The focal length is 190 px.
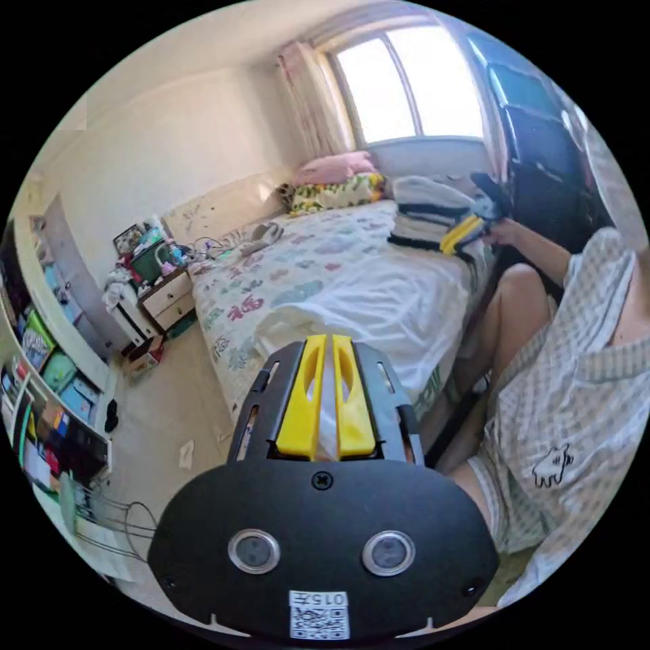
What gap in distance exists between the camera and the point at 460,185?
1.00 meters

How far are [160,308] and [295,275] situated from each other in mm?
1775

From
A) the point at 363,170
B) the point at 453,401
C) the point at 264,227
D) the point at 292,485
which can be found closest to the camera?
the point at 292,485

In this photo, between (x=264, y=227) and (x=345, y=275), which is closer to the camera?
(x=345, y=275)

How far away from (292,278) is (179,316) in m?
1.74

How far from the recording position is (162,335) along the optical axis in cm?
154.3

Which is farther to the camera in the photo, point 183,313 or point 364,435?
point 183,313

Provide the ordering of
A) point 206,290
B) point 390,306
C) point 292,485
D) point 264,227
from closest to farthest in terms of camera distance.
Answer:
1. point 292,485
2. point 390,306
3. point 206,290
4. point 264,227

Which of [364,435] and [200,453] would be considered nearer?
[364,435]

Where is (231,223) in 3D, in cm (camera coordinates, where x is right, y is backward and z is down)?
(-122.8, -201.5, -137.2)

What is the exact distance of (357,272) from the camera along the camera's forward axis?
584mm

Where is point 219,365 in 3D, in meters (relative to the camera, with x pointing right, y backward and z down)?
(-0.278, -0.437, 0.091)

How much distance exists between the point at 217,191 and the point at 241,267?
6.026 ft

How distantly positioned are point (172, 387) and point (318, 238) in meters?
1.49

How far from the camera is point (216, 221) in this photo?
1.89m

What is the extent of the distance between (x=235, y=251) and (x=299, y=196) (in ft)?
3.81

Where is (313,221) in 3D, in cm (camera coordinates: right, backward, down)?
(-11.2, -130.9, -83.0)

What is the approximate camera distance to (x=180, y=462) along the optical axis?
27.45 inches

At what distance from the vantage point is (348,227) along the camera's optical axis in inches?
37.94

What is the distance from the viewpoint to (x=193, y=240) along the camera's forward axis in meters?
1.79

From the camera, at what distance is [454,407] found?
683 mm

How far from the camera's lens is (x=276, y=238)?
114.4 centimetres

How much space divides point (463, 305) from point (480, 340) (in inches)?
9.94
